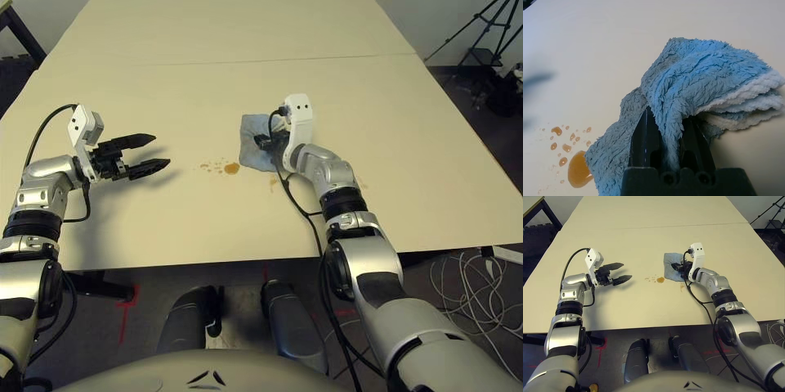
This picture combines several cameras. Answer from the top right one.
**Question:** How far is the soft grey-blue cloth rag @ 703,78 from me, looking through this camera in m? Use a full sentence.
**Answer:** The soft grey-blue cloth rag @ 703,78 appears at a camera distance of 0.095 m.

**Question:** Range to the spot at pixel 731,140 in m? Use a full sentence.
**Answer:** The spot at pixel 731,140 is at a depth of 0.111 m.

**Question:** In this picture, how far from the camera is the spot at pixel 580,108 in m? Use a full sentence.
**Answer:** Looking through the camera, the spot at pixel 580,108 is about 0.197 m away.

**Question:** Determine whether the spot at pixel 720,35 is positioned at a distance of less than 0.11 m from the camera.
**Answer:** No.

